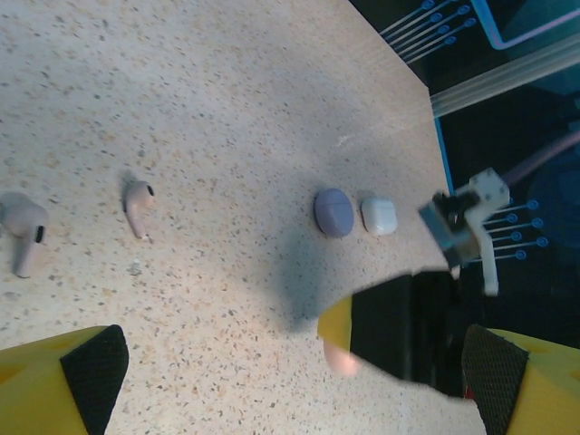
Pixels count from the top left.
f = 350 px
> So how far away from us is the white case at (379, 216) in this picture?
(A) 40.1 centimetres (B) 23.2 centimetres
A
> Say the depth of the pink case at (343, 361).
(A) 22.9 centimetres (B) 34.2 centimetres (C) 51.0 centimetres
A
> From the camera, how far is the purple case at (333, 212)?
(A) 15.7 centimetres (B) 69.5 centimetres (C) 7.4 centimetres (D) 33.0 centimetres
D
> I want to know how far the spot at (515, 398) is from the camera.
(A) 7.4 centimetres (B) 4.1 centimetres (C) 13.1 centimetres (D) 23.3 centimetres
A
> Who's closer to the camera, the spot at (425, 43) or the spot at (116, 418)?
(A) the spot at (116, 418) (B) the spot at (425, 43)
A
> From where the camera sits, does the spot at (202, 162) lie nearer than the spot at (7, 168)?
(A) No (B) Yes
A
> Tell me the distance from the viewpoint to the spot at (170, 118).
(A) 71.4 centimetres (B) 23.8 centimetres (C) 41.2 centimetres (D) 13.7 centimetres
B
> From the camera, how far is the spot at (24, 70)?
(A) 30.5 centimetres (B) 52.8 centimetres (C) 17.7 centimetres
C
